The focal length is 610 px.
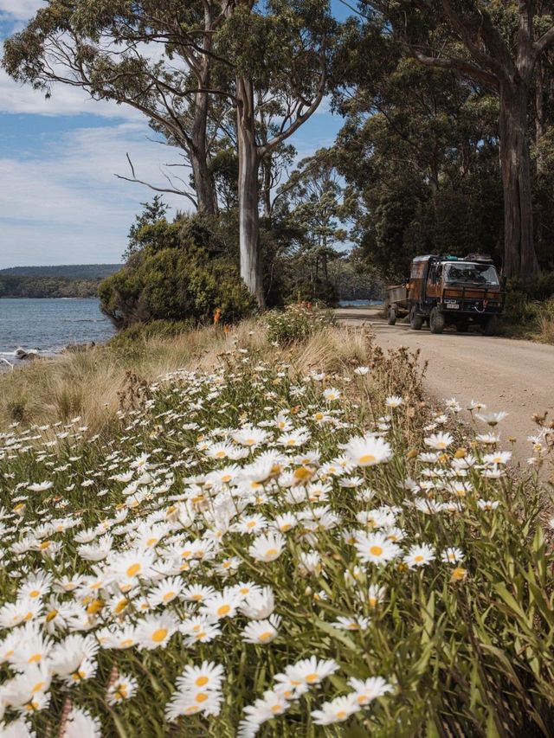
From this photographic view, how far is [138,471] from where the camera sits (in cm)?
385

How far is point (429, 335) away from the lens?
54.0ft

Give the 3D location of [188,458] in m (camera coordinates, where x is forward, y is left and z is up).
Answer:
(4.50, 0.66, -0.66)

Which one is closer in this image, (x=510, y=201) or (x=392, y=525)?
(x=392, y=525)

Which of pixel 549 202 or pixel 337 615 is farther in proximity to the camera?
pixel 549 202

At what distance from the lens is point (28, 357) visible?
2180 cm

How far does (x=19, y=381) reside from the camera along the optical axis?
1231 cm

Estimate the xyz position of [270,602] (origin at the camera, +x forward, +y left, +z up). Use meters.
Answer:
(1.35, 0.01, -0.52)

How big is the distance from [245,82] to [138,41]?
3.51 m

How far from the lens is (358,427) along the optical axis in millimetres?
3520

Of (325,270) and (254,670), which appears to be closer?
(254,670)

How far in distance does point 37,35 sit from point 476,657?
81.4 ft

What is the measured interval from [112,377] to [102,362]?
276 cm

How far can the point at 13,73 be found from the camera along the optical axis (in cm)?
2139

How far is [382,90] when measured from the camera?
2872cm

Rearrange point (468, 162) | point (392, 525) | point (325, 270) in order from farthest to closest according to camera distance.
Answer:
point (325, 270), point (468, 162), point (392, 525)

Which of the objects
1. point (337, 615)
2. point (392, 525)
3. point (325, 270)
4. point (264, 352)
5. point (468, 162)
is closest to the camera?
point (337, 615)

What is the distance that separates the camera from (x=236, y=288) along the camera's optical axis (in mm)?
16609

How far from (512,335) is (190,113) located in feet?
76.6

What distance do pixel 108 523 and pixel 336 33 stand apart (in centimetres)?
2103

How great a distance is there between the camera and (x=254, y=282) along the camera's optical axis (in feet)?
64.8

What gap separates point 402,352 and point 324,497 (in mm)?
2597

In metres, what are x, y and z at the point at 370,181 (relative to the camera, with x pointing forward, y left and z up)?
(34.06, -5.21, 10.51)
